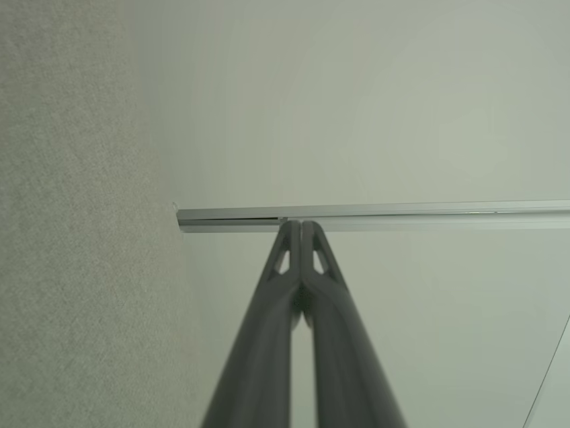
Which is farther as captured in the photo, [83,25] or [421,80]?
[421,80]

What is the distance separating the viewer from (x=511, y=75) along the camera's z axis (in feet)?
1.741

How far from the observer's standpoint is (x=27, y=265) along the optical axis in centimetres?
19.1

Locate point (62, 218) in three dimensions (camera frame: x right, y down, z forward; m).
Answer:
(-0.142, 0.003, 0.219)

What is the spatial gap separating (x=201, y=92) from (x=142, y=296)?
0.407 meters

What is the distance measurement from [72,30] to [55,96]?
58 millimetres

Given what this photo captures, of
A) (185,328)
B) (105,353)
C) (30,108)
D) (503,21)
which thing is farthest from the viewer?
(503,21)

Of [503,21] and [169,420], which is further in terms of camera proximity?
[503,21]

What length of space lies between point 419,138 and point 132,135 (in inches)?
19.06

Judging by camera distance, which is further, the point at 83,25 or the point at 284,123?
the point at 284,123

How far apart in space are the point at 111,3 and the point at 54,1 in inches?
3.34

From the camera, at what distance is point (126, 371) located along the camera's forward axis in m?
0.282

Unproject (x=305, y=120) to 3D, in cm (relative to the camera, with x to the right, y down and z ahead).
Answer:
(3.8, -17.3, 60.0)

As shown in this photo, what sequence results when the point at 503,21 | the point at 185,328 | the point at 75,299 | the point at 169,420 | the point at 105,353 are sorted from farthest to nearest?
the point at 503,21 > the point at 185,328 > the point at 169,420 > the point at 105,353 > the point at 75,299

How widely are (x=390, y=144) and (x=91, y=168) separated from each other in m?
0.500

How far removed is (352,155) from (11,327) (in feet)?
1.793

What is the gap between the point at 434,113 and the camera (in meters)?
0.569

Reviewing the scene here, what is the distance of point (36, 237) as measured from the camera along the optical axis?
0.648 feet

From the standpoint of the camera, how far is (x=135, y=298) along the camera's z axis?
302mm

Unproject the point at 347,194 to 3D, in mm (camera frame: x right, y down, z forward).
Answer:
(126, -41, 654)

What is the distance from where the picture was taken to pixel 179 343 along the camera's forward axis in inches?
15.85

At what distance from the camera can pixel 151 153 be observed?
353mm

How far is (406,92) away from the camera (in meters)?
0.561
